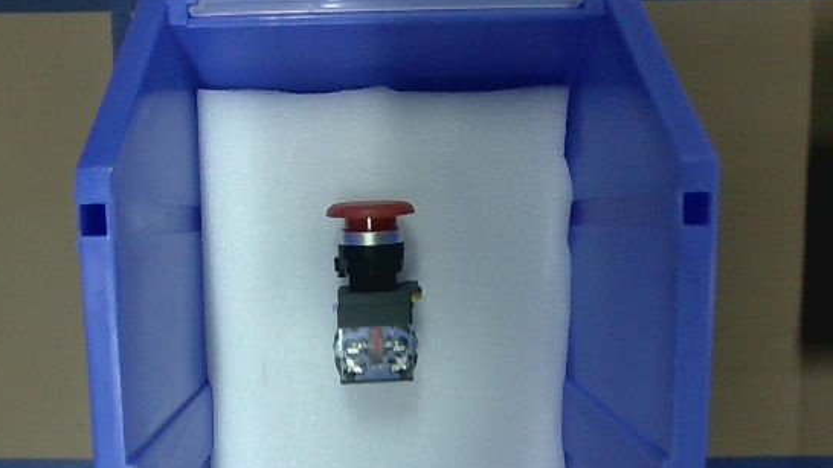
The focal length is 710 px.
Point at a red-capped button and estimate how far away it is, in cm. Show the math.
Position in the image: (363, 214)
Edge pixels: (330, 217), (408, 214)
Span in the image = sqrt((408 - 330)^2 + (217 - 214)^2) = 78 px
Physical span ≈ 3.5 cm
Depth = focal length * physical span / span in the image = 710 * 3.5 / 78 = 31.9 cm
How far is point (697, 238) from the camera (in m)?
0.233
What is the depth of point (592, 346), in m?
0.315
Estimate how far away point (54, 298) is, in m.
0.358
